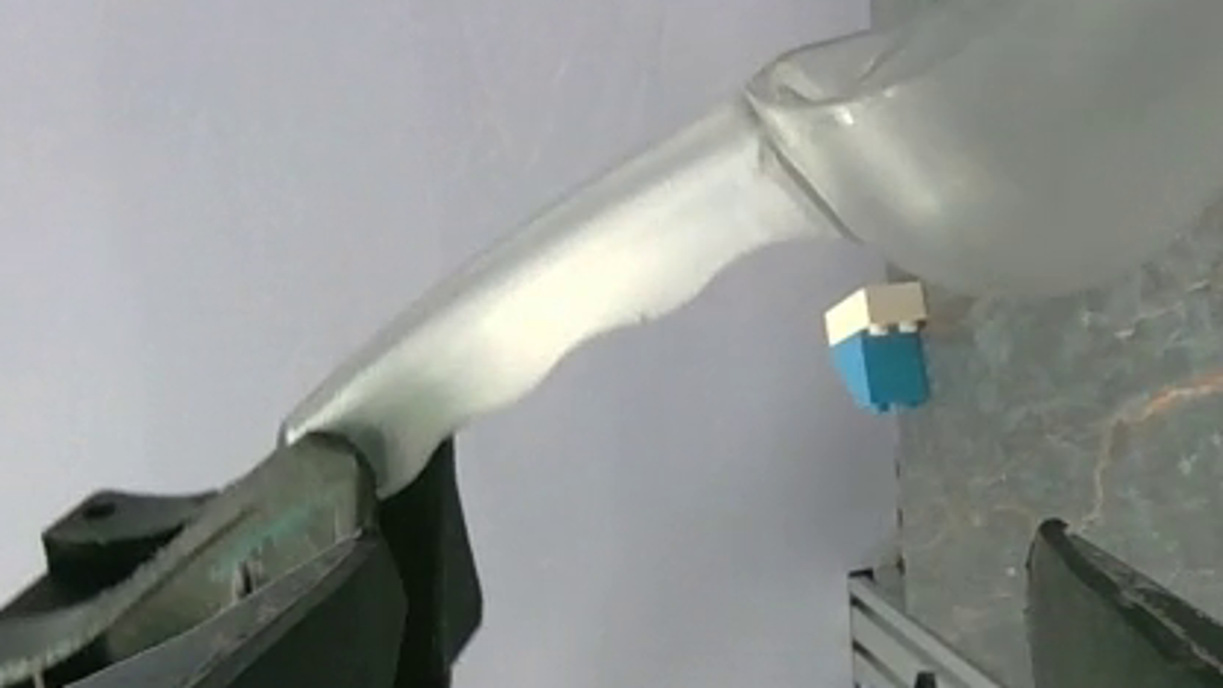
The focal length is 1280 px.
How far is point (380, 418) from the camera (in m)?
0.212
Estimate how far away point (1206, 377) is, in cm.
42.4
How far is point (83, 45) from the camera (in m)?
0.640
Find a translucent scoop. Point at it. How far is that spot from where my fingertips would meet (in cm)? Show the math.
Where the fingertips would meet: at (709, 562), depth ≈ 15.0 cm
Translucent scoop: at (1009, 136), depth ≈ 14.8 cm
Ahead = object depth - fingertip depth = 14.8 - 15.0 = -0.2 cm
Right of the fingertips ≈ 3.5 cm
Down from the fingertips ≈ -5.0 cm
Distance = sqrt(ahead^2 + right^2 + down^2) = sqrt((-0.2)^2 + 3.5^2 + (-5.0)^2) = 6.1 cm
